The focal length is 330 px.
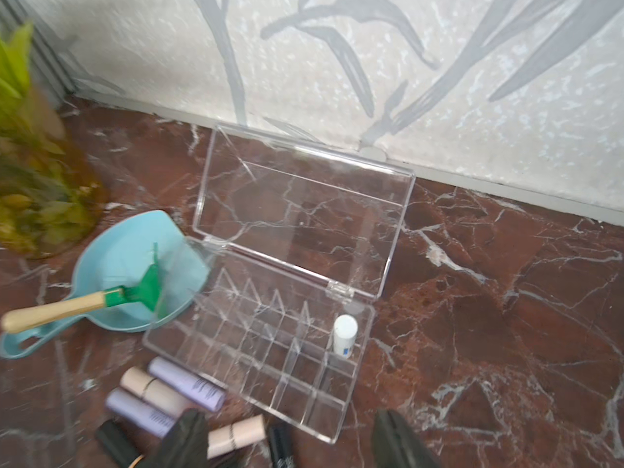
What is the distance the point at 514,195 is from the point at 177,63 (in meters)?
0.501

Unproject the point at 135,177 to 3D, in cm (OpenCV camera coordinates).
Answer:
(-26.4, -7.9, 47.2)

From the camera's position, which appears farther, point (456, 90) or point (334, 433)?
point (456, 90)

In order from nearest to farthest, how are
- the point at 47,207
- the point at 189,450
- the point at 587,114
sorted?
the point at 189,450 → the point at 587,114 → the point at 47,207

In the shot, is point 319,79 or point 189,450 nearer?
point 189,450

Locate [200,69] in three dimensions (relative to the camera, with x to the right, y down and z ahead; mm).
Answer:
(-171, -232, 489)

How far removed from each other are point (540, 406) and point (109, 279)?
463 millimetres

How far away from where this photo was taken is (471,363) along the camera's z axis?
12.93 inches

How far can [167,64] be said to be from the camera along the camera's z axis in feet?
1.653

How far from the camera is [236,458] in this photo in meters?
0.279

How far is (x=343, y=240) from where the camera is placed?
402 millimetres

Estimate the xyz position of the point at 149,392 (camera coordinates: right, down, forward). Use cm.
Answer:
(-15.6, 14.0, 30.5)

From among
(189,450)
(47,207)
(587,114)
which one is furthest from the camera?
(47,207)

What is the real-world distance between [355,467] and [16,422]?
33.4cm

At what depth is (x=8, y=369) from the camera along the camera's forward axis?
336mm

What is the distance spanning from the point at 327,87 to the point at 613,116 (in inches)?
12.04

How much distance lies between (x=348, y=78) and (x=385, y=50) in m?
0.056

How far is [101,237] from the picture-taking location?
393mm

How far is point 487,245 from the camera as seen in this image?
1.288 feet

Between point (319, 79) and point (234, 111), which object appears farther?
point (234, 111)

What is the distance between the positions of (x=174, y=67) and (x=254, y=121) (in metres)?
0.144

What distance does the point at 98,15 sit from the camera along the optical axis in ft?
1.559

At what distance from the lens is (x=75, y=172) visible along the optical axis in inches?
16.16
